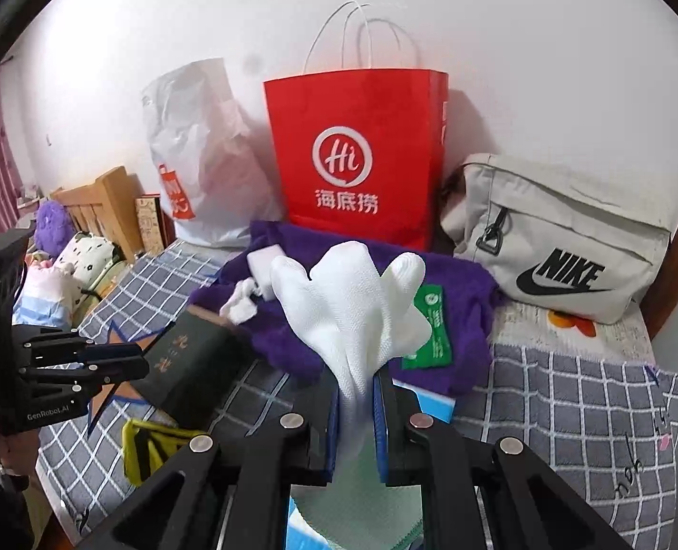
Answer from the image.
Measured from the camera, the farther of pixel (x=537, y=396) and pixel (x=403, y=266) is pixel (x=537, y=396).
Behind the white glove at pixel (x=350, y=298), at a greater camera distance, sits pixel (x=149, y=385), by twelve centimetres.
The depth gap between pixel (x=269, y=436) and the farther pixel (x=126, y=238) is seventy-five centimetres.
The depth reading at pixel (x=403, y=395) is nine centimetres.
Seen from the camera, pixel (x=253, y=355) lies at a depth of thirty-one centimetres.
